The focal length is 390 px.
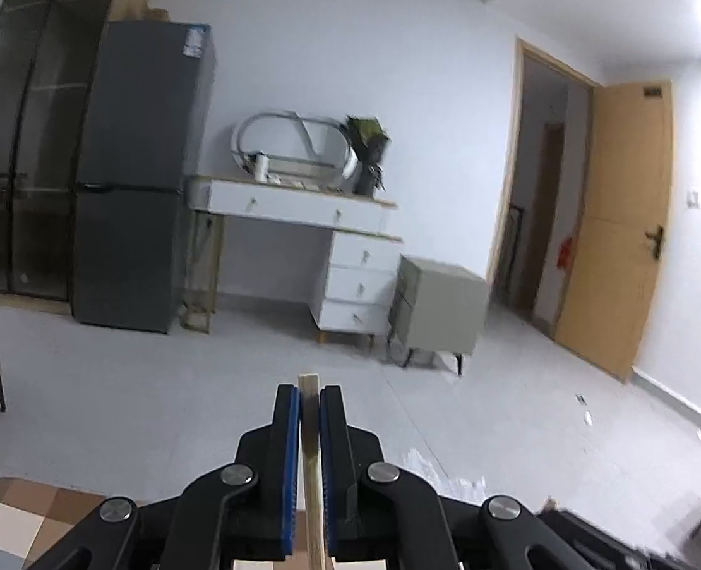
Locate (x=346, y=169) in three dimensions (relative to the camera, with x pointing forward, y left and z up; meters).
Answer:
(2.077, 0.014, 0.635)

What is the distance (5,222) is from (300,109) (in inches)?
65.44

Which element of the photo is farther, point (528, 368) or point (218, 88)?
point (528, 368)

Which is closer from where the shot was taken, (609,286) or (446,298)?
(446,298)

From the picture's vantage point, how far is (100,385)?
43.12 inches

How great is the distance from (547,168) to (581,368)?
7.854 ft

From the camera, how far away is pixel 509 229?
4149mm

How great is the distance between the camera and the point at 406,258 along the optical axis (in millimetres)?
1903

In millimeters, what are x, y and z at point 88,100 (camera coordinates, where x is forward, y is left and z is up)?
(1243, 1082, 809)

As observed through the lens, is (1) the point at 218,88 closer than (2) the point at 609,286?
Yes

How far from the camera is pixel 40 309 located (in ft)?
4.808

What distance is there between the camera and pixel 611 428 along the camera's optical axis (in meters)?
1.475

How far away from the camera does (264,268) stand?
2194 mm

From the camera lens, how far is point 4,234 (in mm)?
1343

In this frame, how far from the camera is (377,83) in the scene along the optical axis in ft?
6.616

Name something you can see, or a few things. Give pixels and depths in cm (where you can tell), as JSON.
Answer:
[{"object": "grey fridge", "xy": [136, 187], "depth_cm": 140.4}, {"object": "open door", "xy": [616, 238], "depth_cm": 228.3}, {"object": "pale wooden chopstick", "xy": [314, 503]}, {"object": "white desk", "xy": [307, 213], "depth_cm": 168.1}]

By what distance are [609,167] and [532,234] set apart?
5.327ft

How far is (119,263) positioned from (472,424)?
1599mm
